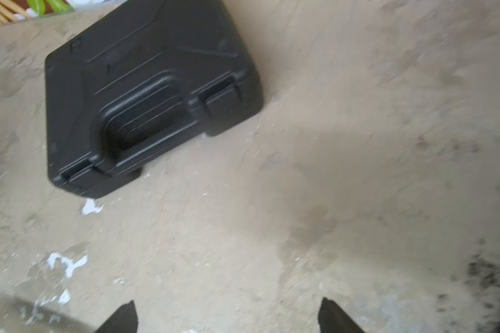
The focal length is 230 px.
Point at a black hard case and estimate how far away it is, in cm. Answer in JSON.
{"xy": [154, 79], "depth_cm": 23.0}
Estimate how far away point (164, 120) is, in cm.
24.4
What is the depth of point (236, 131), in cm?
26.1
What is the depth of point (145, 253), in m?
0.25
